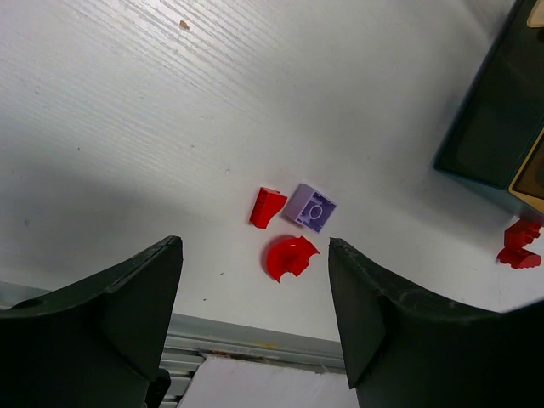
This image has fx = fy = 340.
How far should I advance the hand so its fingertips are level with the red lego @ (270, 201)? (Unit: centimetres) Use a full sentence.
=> Looking down the gripper's axis, the fingertips are behind the red lego @ (270, 201) by 9.6 centimetres.
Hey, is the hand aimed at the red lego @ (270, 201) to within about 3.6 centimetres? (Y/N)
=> N
